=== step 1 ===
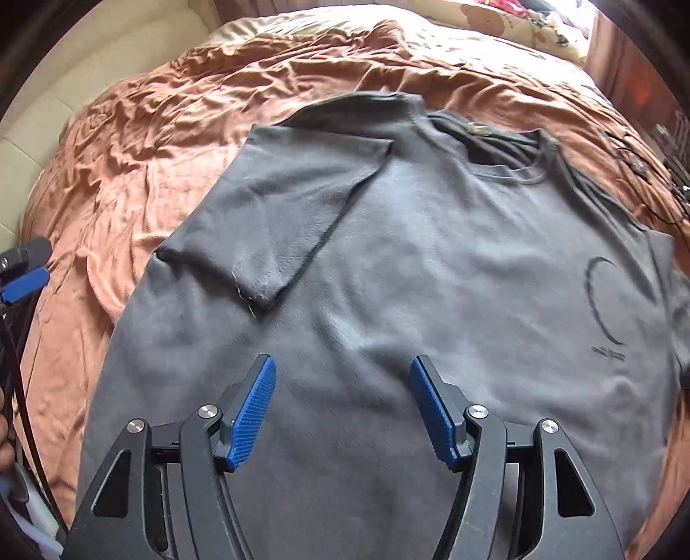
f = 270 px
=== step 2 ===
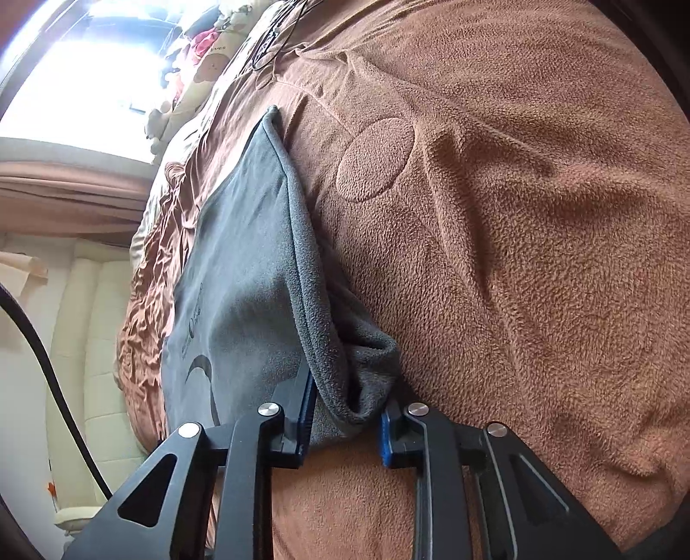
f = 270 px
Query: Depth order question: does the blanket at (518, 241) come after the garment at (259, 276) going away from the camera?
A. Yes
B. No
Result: B.
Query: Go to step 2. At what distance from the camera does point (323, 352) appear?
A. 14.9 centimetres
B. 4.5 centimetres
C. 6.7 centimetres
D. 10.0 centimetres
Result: D.
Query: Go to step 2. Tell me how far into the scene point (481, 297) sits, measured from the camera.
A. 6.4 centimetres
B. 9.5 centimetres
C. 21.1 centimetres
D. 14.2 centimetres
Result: B.
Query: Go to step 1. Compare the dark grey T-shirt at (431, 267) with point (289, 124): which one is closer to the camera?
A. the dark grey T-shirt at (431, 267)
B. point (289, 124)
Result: A.
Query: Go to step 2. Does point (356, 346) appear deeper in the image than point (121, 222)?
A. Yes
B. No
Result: B.
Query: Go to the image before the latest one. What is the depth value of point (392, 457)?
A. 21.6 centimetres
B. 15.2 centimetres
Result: B.
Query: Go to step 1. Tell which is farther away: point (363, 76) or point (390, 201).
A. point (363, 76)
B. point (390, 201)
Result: A.
